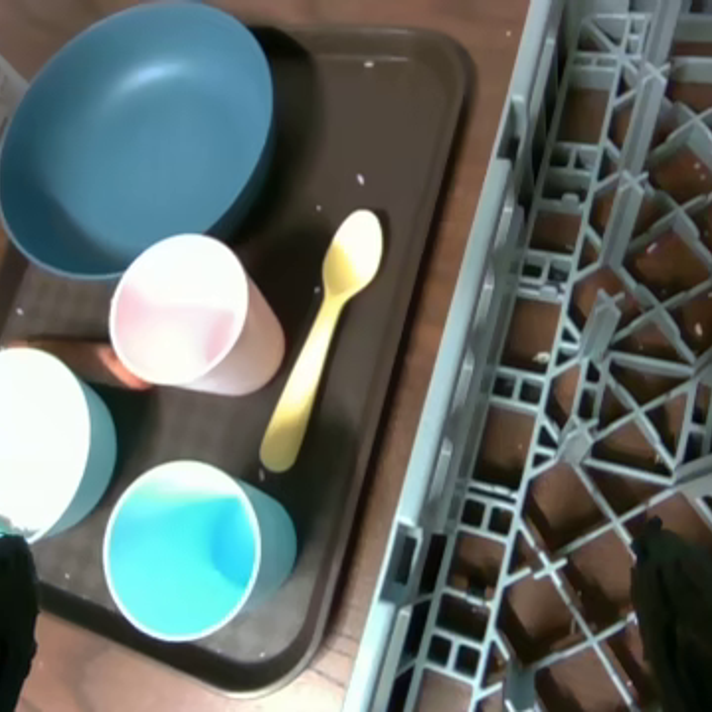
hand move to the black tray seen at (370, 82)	right 29 millimetres, up 58 millimetres, forward 387 millimetres
